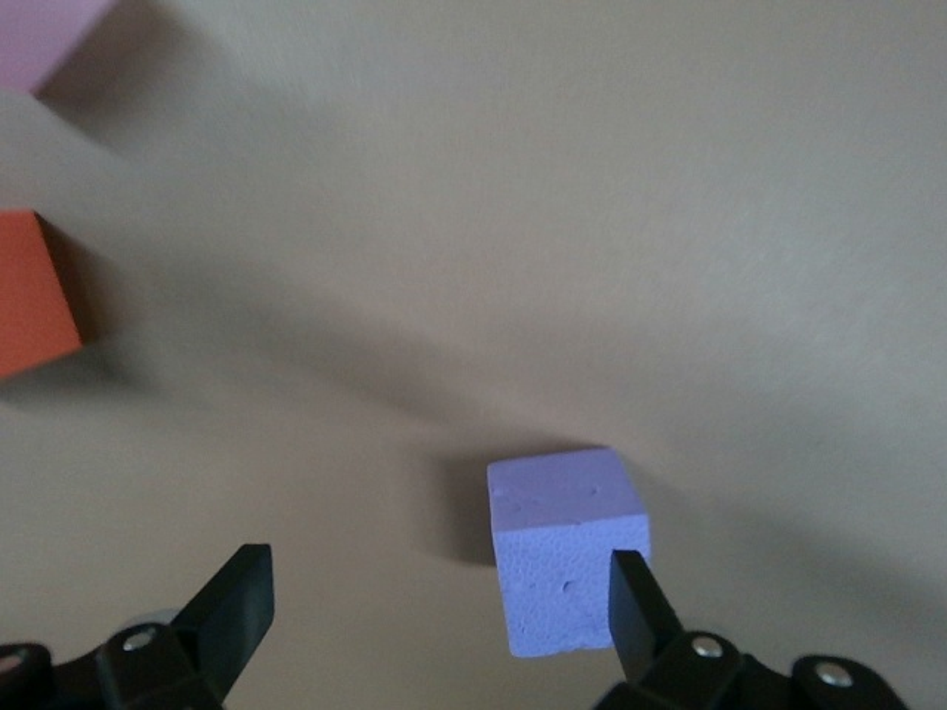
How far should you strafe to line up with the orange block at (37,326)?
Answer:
The arm's lateral step to align the jaws with the orange block at (37,326) is 16.7 cm to the left.
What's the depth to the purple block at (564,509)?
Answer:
The purple block at (564,509) appears at a camera distance of 21.9 cm.
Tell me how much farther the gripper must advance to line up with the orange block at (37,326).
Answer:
The axial distance from the jaws to the orange block at (37,326) is 7.0 cm.
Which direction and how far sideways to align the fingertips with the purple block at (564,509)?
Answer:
Relative to the jaws, the side-to-side position of the purple block at (564,509) is 4.3 cm to the right.
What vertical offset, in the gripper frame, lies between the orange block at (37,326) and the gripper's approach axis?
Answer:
For the arm to point straight at the orange block at (37,326), its up/down shift in the gripper's own frame is 7.1 cm up.
